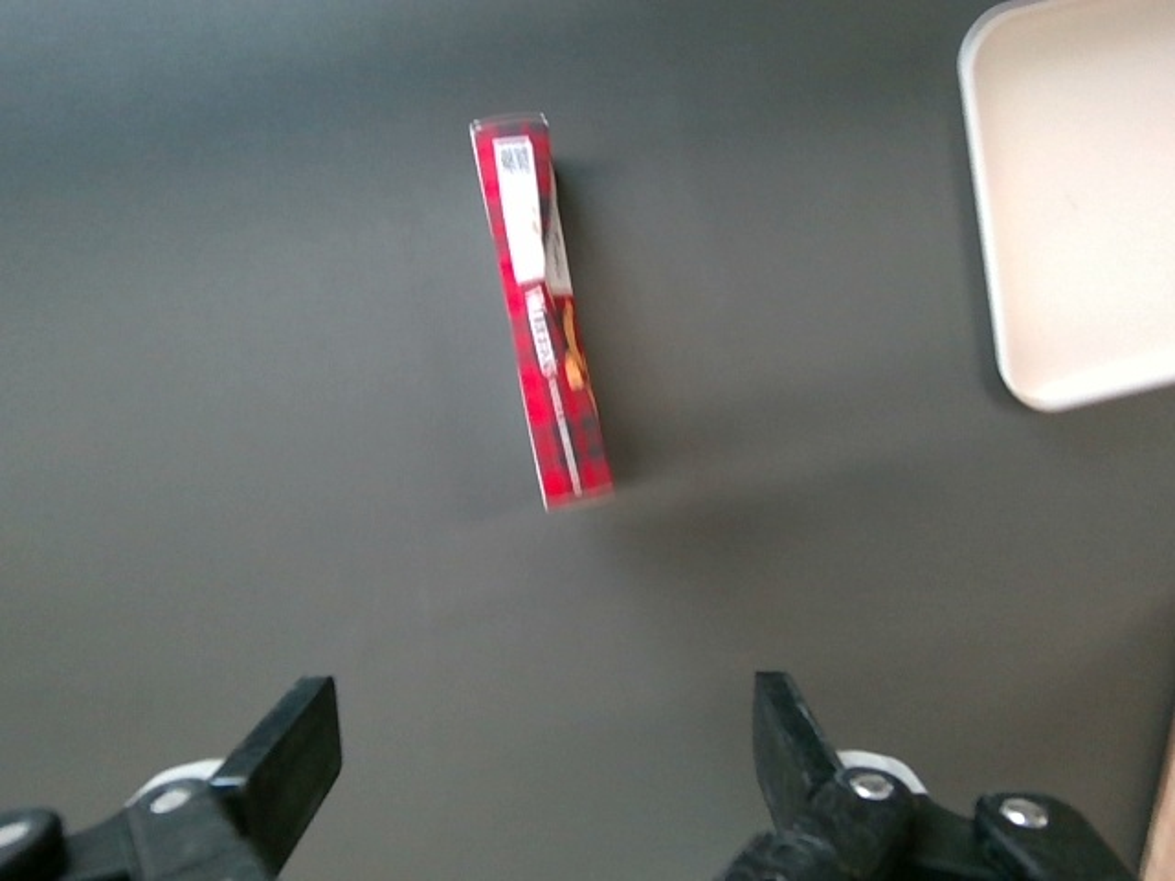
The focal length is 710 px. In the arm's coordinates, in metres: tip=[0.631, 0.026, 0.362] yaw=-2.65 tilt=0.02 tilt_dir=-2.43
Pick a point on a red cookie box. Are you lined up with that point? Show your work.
Red cookie box: at (546, 312)
Going straight down, the gripper lands at: (561, 465)
Offset right in the picture ≈ -0.006 m
Offset up in the picture ≈ 0.090 m
Picture right, in the arm's axes = (cos(yaw), sin(yaw)) = (cos(-2.65), sin(-2.65)) = (-0.882, -0.472)
Picture up, in the arm's axes = (-sin(yaw), cos(yaw)) = (0.472, -0.882)
Move = offset right × picture right + offset up × picture up = -0.006 × (-0.882, -0.472) + 0.090 × (0.472, -0.882) = (0.048, -0.077) m
Target = tip + move = (0.631, 0.026) + (0.048, -0.077) = (0.679, -0.051) m
Length of the move = √(0.048² + (-0.077)²) = 0.091 m
Lined up (within 0.02 m)? 0.091 ≥ 0.02, so no
